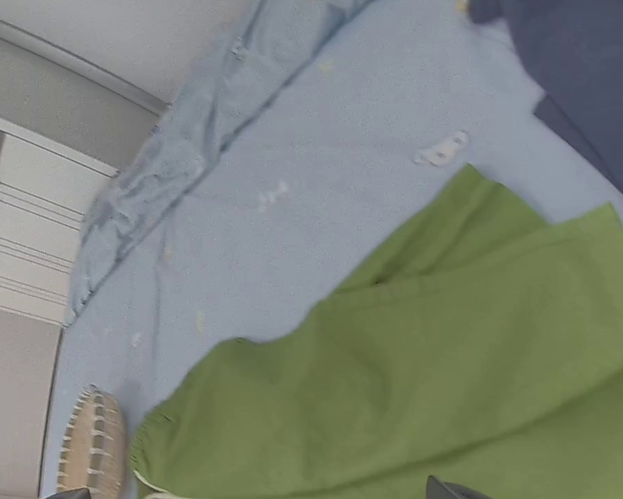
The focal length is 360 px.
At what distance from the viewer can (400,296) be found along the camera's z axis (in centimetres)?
27.4

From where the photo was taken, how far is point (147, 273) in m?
0.70

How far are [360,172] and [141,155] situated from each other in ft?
2.92

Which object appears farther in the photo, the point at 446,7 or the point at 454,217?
the point at 446,7

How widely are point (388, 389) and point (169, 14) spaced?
5.433 ft

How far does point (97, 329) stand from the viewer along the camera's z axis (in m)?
0.85

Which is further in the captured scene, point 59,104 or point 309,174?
point 59,104

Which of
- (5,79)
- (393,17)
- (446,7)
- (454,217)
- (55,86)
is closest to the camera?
(454,217)

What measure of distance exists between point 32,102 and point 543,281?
1.62 m

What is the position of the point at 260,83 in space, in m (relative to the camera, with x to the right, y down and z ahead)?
(-0.080, -0.284, 0.594)

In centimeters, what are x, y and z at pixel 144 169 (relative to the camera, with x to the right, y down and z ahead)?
(-38.5, -19.9, 79.0)

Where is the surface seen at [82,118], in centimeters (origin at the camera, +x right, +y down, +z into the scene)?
(-91.0, -57.9, 127.9)

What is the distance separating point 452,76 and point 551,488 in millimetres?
349

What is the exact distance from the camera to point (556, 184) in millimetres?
239

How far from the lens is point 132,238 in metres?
0.84

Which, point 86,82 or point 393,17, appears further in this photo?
point 86,82

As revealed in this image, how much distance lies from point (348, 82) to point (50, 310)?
237.3 cm

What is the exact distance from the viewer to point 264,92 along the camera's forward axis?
1.952 feet

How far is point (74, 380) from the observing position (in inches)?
33.89

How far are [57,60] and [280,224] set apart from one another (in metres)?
1.61

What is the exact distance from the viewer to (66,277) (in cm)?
172.5

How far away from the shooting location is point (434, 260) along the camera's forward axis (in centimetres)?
27.2

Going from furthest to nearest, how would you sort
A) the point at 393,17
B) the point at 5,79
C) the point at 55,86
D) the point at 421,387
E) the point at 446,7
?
the point at 55,86
the point at 5,79
the point at 393,17
the point at 446,7
the point at 421,387
